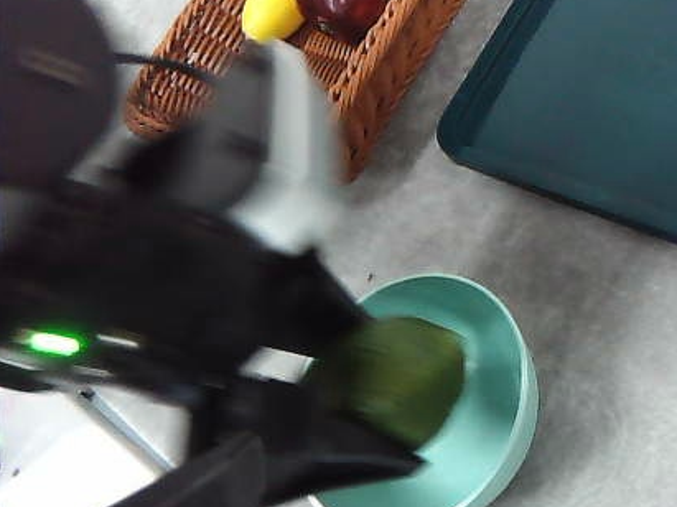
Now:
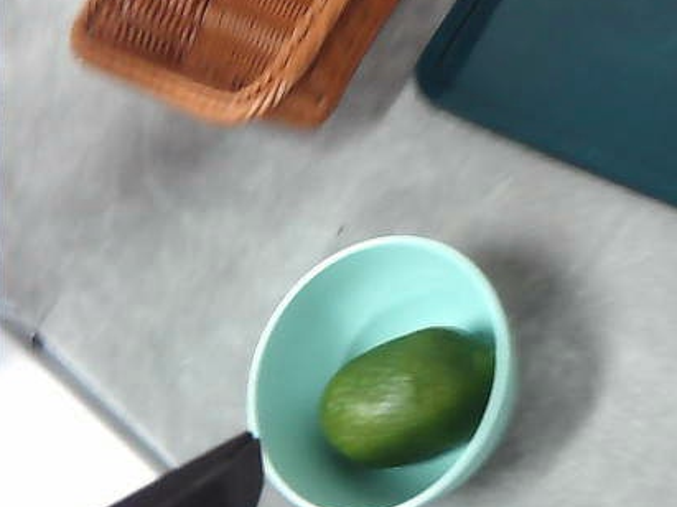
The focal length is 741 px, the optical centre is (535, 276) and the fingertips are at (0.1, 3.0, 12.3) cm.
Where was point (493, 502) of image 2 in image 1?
out of view
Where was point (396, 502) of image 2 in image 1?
out of view
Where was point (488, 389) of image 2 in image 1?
[511, 417]
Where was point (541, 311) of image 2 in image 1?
[557, 346]
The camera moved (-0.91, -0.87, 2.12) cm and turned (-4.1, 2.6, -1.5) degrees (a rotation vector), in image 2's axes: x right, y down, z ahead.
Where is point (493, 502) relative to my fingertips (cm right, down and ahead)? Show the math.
In image 1: out of view, so can't triangulate
Estimated depth ~ 32.7 cm
Right of the camera = (x - centre x) * depth / focal length = (493 - 535) * 32.7 / 741 = -1.9 cm
Down from the camera = (y - centre y) * depth / focal length = (502 - 276) * 32.7 / 741 = 10.0 cm
Offset = (right, down, depth) - fingertips = (-1.9, 10.0, 32.7) - (0.1, 3.0, 12.3) = (-2.0, 7.0, 20.4) cm
Would the fingertips close on that exact spot? no
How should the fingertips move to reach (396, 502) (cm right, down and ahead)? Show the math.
In image 1: out of view, so can't triangulate
Estimated depth ~ 29.8 cm
Right of the camera = (x - centre x) * depth / focal length = (396 - 535) * 29.8 / 741 = -5.6 cm
Down from the camera = (y - centre y) * depth / focal length = (502 - 276) * 29.8 / 741 = 9.1 cm
Offset = (right, down, depth) - fingertips = (-5.6, 9.1, 29.8) - (0.1, 3.0, 12.3) = (-5.7, 6.1, 17.5) cm
Would the fingertips close on that exact spot? no
